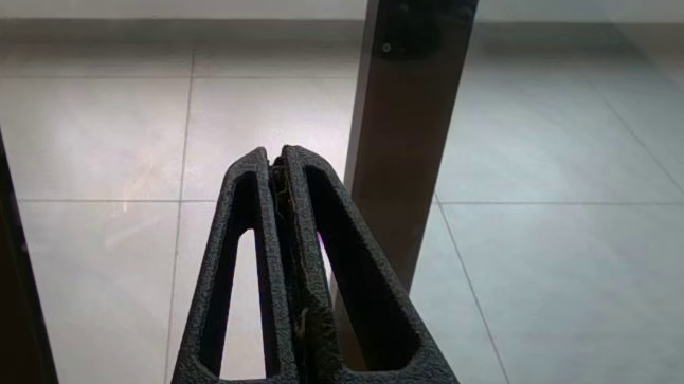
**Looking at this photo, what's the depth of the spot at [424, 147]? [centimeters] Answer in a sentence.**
The depth of the spot at [424, 147] is 62.0 centimetres.

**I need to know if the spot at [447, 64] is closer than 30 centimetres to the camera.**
no

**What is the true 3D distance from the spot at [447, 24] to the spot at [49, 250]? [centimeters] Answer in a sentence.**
From the spot at [447, 24] to the spot at [49, 250] it is 44.8 centimetres.

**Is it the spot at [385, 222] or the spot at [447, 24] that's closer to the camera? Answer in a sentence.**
In the depth comparison of the spot at [385, 222] and the spot at [447, 24], the closer one is the spot at [447, 24].

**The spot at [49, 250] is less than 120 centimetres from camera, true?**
yes

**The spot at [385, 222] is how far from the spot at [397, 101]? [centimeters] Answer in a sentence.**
The direct distance between the spot at [397, 101] and the spot at [385, 222] works out to 13.8 centimetres.

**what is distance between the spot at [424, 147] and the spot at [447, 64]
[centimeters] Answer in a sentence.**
The distance separating the spot at [424, 147] and the spot at [447, 64] is roughly 8.4 centimetres.

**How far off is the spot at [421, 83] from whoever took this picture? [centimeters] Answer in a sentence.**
The depth of the spot at [421, 83] is 57.7 centimetres.

